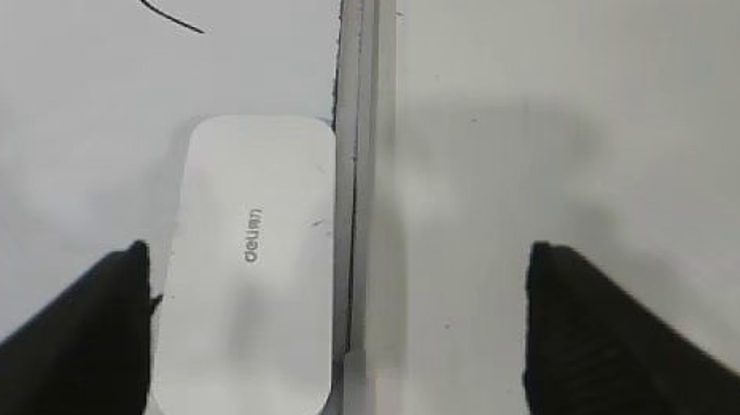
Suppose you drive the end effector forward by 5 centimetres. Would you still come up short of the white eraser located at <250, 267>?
yes
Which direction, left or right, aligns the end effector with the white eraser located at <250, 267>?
left
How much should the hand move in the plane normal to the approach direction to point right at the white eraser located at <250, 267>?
2.7 centimetres to the left; 7.9 centimetres down
